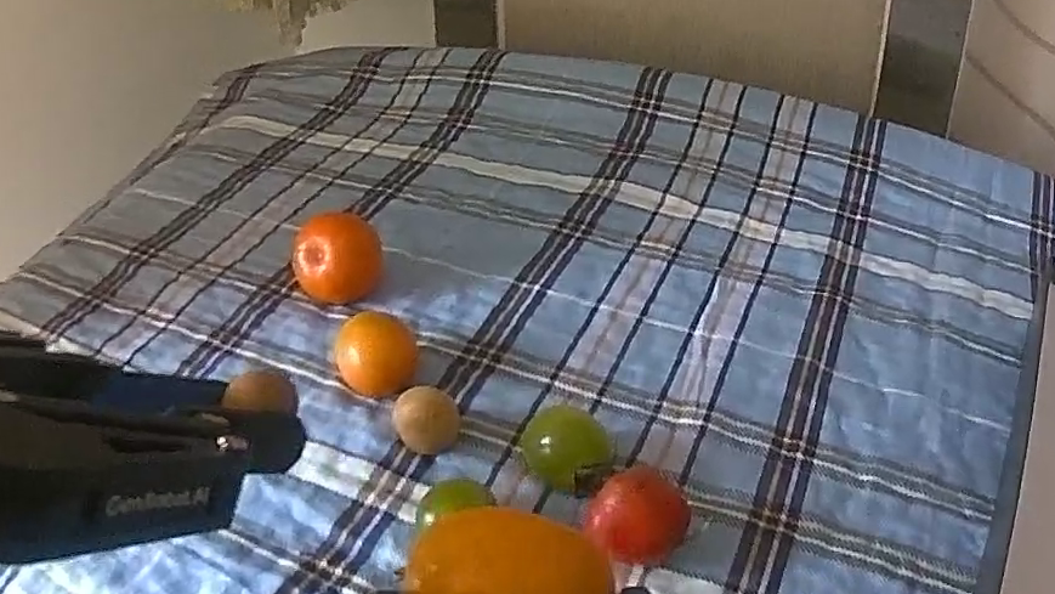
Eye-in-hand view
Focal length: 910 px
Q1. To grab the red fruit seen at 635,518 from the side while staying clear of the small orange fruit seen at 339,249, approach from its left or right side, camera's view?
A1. right

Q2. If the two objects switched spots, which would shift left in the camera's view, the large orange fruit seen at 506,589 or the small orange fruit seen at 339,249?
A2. the large orange fruit

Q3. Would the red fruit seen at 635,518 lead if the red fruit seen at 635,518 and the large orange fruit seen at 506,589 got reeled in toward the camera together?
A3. no

